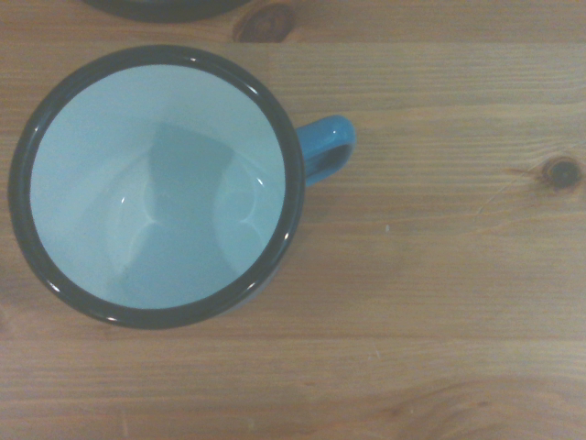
object width the mug @ (161, 169):
89 mm
